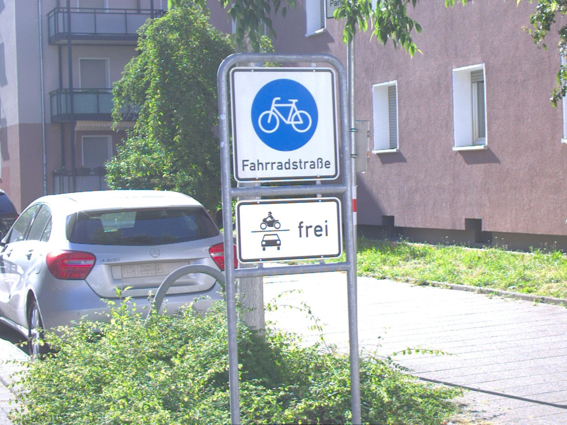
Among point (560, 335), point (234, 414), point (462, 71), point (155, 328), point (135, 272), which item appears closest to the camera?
point (234, 414)

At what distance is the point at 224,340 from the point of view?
7552 mm

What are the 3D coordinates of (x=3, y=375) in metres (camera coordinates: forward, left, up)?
(9.98, 2.29, -1.33)

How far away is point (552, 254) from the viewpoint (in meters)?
18.0

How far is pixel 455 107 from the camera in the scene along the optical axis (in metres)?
21.5

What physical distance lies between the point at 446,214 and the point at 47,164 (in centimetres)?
2445

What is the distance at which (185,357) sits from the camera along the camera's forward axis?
7674 mm

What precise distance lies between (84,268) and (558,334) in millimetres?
4215

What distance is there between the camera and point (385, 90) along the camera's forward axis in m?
24.2

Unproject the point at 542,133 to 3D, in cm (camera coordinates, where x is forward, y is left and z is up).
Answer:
(1894, -404, 123)

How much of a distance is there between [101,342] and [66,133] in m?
36.2

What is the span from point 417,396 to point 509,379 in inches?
71.6

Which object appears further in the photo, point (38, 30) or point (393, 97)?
point (38, 30)

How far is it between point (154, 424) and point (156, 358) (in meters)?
1.10

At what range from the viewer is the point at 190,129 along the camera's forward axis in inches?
1000

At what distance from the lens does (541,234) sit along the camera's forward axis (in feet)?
62.6

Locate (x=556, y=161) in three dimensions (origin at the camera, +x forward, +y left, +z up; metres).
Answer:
(18.59, -4.20, 0.78)

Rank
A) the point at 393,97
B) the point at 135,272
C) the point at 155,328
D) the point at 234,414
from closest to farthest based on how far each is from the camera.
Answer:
1. the point at 234,414
2. the point at 155,328
3. the point at 135,272
4. the point at 393,97

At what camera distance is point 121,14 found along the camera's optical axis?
140ft

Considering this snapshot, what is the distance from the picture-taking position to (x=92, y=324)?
915 cm

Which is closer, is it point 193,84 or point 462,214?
point 462,214

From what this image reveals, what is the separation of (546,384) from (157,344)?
9.16 feet
